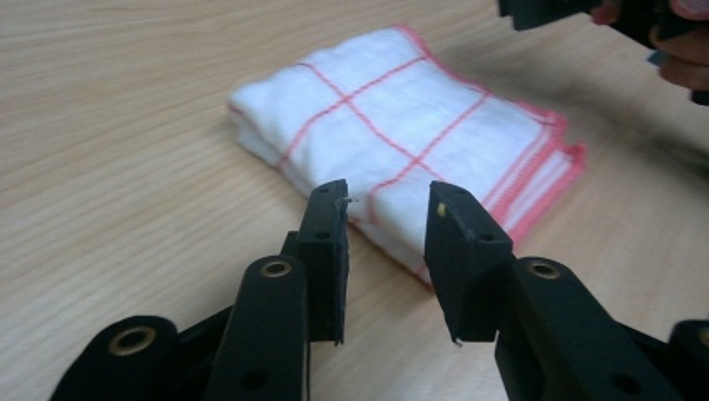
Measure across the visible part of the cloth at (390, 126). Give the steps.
Real size ≈ 13.8 cm
Opposite edges: (299, 62), (531, 226)
Size in pixels = √((531 − 299)² + (226 − 62)²) = 284 px
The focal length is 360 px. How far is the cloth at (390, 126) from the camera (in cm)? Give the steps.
Distance = focal length × real size / size in pixels = 360 × 13.8 / 284 = 17.5 cm
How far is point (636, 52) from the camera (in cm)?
34.7
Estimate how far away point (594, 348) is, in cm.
5.2
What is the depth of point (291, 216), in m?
0.157
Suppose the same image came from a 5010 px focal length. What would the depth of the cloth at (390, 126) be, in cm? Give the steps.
Distance = focal length × real size / size in pixels = 5010 × 13.8 / 284 = 243.4 cm
